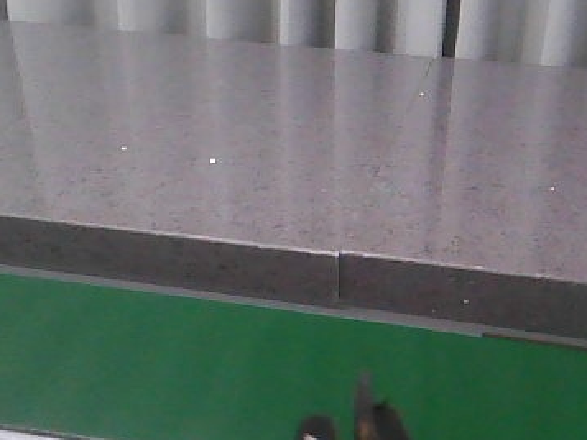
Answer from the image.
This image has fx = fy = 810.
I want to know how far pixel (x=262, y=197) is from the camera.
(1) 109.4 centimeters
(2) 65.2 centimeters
2
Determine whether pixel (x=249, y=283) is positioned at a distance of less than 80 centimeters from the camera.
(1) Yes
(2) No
1
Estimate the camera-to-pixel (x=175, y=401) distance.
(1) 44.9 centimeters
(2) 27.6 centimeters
1
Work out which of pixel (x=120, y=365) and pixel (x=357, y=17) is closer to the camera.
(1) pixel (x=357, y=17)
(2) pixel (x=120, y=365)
2
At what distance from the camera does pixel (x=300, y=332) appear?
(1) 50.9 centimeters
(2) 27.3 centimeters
1
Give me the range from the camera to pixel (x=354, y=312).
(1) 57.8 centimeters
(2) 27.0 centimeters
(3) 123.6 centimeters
1
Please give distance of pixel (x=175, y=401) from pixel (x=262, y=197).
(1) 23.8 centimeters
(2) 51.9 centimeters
1
